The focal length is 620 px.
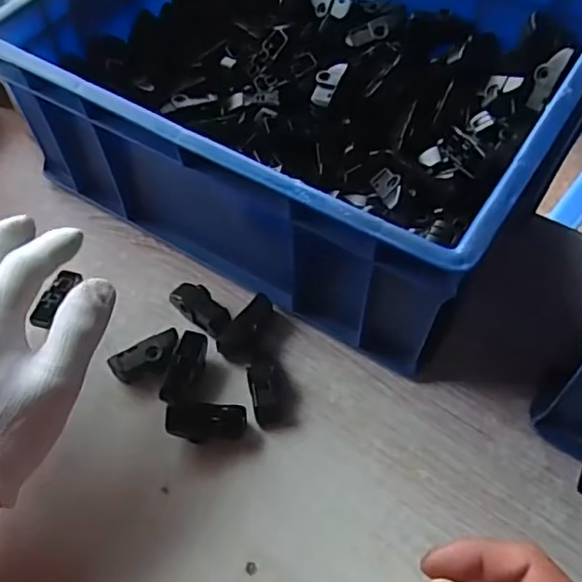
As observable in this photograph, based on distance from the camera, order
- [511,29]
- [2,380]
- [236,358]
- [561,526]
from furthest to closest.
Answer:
[511,29] > [236,358] > [561,526] > [2,380]

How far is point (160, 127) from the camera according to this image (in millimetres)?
337

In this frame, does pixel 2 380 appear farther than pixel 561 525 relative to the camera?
No

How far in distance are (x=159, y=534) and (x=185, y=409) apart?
7.2cm

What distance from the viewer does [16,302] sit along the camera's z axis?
1.015 feet

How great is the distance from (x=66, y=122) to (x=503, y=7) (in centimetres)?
31.2

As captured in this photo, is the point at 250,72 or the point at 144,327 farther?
the point at 250,72

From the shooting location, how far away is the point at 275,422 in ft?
1.22

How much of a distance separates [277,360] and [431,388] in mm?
98

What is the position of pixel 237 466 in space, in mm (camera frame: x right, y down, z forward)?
(-31, 103, 359)

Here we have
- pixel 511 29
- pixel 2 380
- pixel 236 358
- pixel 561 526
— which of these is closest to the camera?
pixel 2 380

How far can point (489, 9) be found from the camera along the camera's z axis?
1.473ft

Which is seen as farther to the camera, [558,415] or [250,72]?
[250,72]

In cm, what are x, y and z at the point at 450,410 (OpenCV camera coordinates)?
(9.7, 7.3, 38.0)

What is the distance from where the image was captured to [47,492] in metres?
0.35

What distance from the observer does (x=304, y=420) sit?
1.233 feet

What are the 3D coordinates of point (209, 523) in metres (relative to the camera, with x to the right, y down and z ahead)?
(-0.046, 0.131, 0.343)

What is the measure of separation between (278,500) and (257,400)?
0.06m

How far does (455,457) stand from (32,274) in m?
0.26

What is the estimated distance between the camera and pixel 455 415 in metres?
0.38

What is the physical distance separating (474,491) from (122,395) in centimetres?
21.9

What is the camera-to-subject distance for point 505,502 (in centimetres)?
34.9

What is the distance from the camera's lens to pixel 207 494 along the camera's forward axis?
351 millimetres
